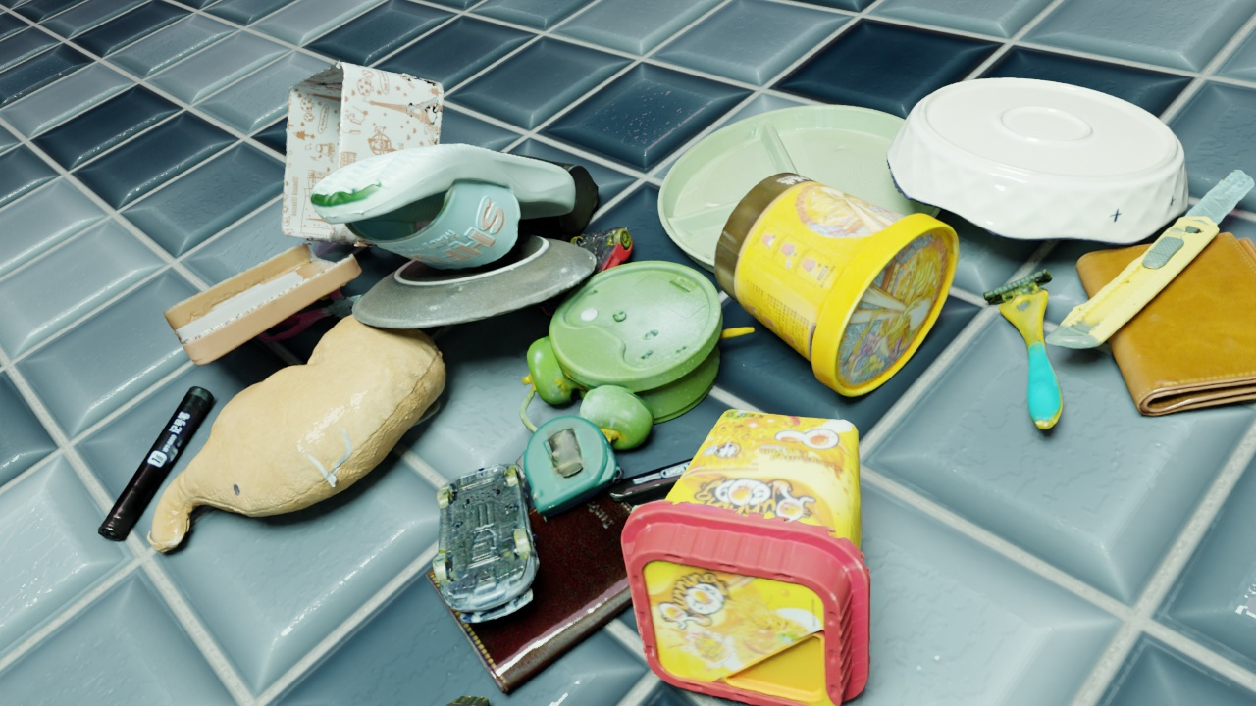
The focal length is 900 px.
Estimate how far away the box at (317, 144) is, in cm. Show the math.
Edge pixels: (382, 70), (204, 364)
Physical size across the line of sight: about 27.1 cm
Size in the image = sqrt((382 - 204)^2 + (364 - 70)^2) = 344 px
Depth = focal length * physical size / size in the image = 900 * 27.1 / 344 = 70.9 cm
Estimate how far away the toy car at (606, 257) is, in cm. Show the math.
Edge pixels: (540, 305), (633, 241)
Physical size across the line of sight: about 8.8 cm
Size in the image = sqrt((633 - 540)^2 + (305 - 241)^2) = 113 px
Depth = focal length * physical size / size in the image = 900 * 8.8 / 113 = 70.1 cm
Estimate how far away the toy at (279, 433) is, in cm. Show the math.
Edge pixels: (149, 544), (433, 343)
Physical size across the line of sight: about 23.6 cm
Size in the image = sqrt((433 - 149)^2 + (544 - 343)^2) = 348 px
Depth = focal length * physical size / size in the image = 900 * 23.6 / 348 = 61.0 cm
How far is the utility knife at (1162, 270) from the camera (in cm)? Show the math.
Edge pixels: (1063, 347), (1253, 182)
Physical size across the line of sight: about 15.8 cm
Size in the image = sqrt((1253 - 1063)^2 + (347 - 182)^2) = 252 px
Depth = focal length * physical size / size in the image = 900 * 15.8 / 252 = 56.4 cm
